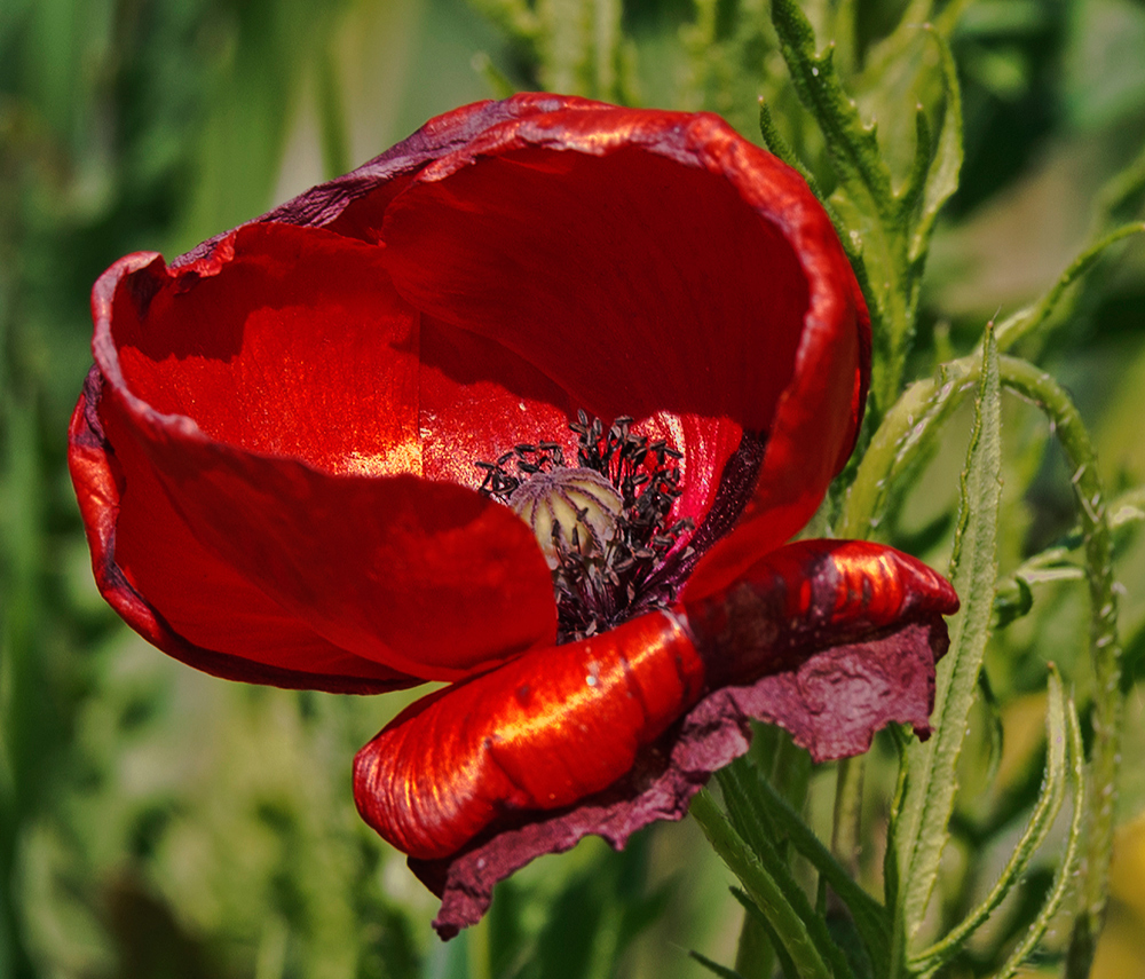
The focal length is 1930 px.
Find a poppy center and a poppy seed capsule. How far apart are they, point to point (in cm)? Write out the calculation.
Poppy center: pixel (598, 519), depth ≈ 19.1 cm
Poppy seed capsule: pixel (568, 511), depth ≈ 19.1 cm
Difference in the image plane ≈ 0.3 cm
Depth difference = 19.1 − 19.1 = 0.0 cm
Distance = √(difference in the image plane² + depth difference²) = √(0.3² + 0.0²) = 0.3 cm
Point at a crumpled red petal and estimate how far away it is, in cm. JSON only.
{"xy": [744, 638], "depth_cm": 14.3}
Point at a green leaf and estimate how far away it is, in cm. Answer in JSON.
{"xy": [957, 665], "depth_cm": 15.7}
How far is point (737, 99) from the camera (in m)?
0.227
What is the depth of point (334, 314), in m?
0.181
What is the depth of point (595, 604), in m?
0.187
